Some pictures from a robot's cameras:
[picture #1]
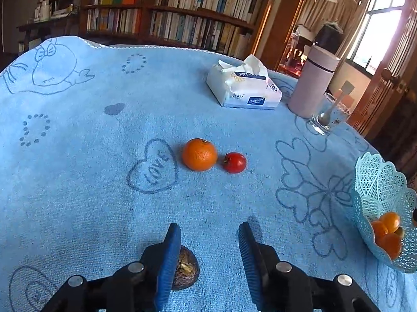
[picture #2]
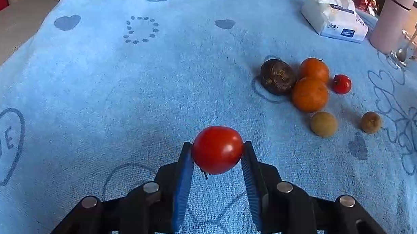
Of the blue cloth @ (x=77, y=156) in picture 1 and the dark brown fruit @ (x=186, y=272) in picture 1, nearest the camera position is the dark brown fruit.
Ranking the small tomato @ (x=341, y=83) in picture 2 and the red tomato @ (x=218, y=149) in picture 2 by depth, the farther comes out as the small tomato.
